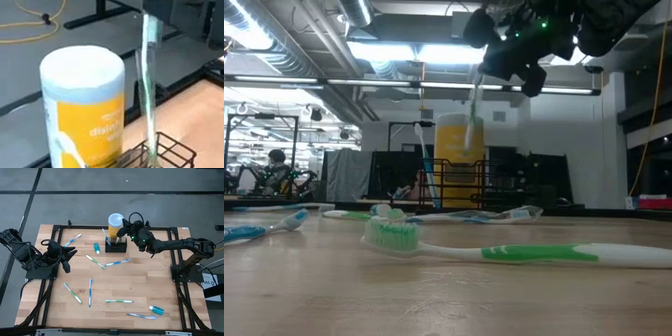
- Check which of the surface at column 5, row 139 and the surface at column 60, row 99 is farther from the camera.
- the surface at column 5, row 139
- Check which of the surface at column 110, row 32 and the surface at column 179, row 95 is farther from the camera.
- the surface at column 110, row 32
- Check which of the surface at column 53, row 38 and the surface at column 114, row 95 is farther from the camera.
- the surface at column 53, row 38
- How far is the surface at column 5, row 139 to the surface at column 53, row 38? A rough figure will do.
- 1195mm
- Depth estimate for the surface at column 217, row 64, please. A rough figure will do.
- 910mm
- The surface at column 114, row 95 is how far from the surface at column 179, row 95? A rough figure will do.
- 382mm
